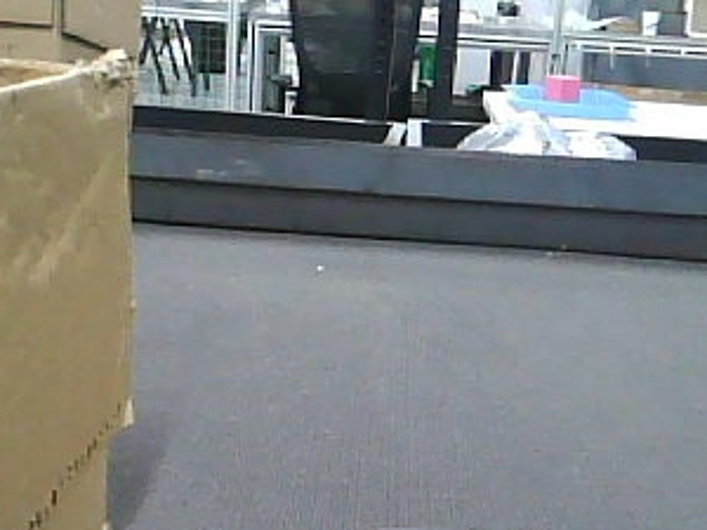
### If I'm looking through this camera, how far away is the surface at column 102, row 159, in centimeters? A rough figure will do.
40 centimeters from the camera.

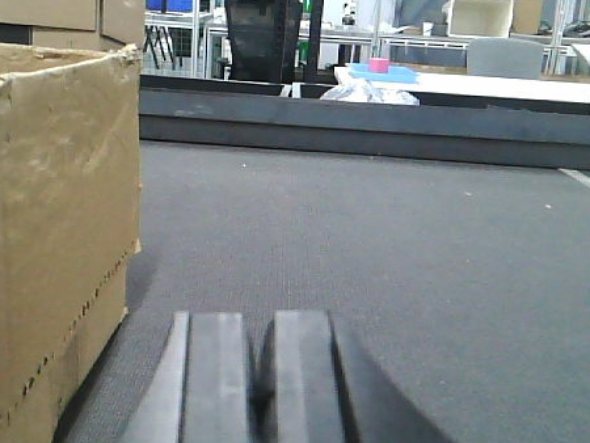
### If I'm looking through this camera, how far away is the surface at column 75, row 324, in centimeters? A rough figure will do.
35 centimeters from the camera.

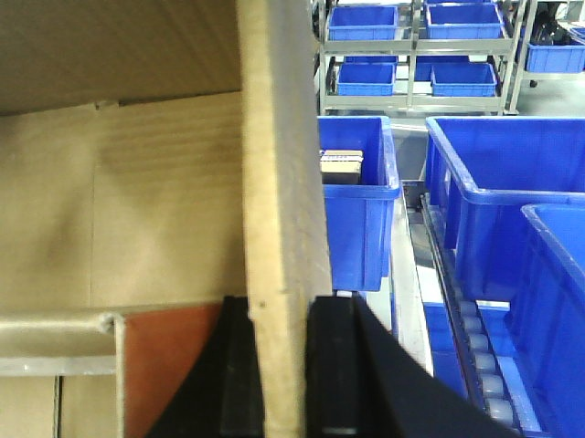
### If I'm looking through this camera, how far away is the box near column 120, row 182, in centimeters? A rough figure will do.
29 centimeters from the camera.

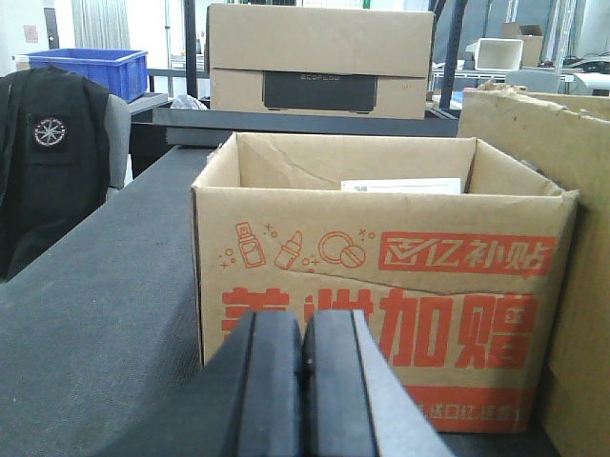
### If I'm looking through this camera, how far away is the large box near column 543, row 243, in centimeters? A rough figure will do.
27 centimeters from the camera.

